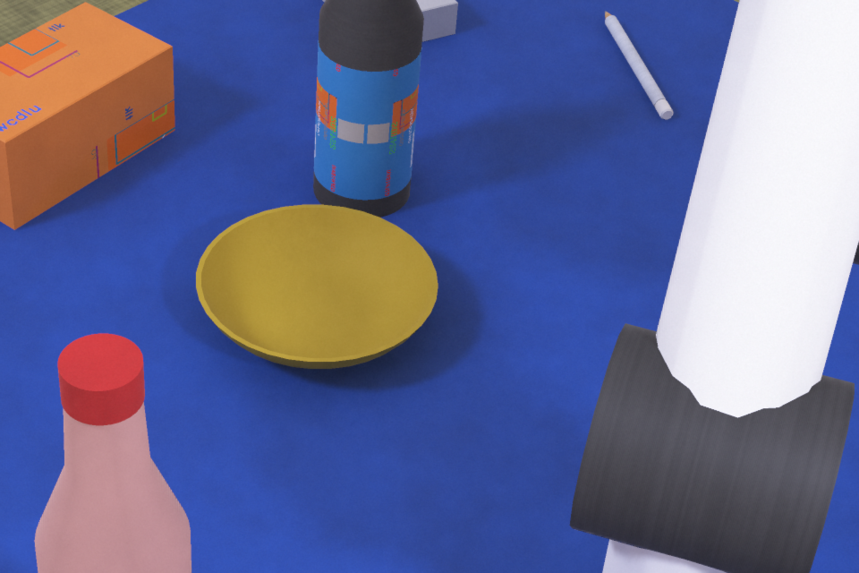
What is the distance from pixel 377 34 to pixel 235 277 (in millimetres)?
160

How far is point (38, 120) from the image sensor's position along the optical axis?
99.8 centimetres

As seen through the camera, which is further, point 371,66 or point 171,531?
point 371,66

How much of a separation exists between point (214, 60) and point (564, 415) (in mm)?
395

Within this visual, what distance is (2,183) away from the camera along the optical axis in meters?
1.004

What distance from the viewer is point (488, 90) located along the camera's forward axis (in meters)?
1.171

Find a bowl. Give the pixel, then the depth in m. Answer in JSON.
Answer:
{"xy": [316, 286], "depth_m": 0.998}

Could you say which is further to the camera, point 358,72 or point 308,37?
point 308,37

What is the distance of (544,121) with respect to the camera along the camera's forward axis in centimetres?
114.9

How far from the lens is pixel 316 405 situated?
930 mm

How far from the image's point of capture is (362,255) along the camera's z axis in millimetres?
1008

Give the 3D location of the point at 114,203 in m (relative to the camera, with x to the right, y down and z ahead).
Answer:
(-0.193, -0.051, 1.049)

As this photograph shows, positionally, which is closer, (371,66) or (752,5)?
(752,5)

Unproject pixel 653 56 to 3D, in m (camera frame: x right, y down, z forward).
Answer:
(0.159, -0.163, 1.219)

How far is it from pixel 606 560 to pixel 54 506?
0.231m

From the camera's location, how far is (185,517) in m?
0.676

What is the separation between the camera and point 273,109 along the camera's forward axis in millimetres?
1136

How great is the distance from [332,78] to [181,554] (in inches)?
15.90
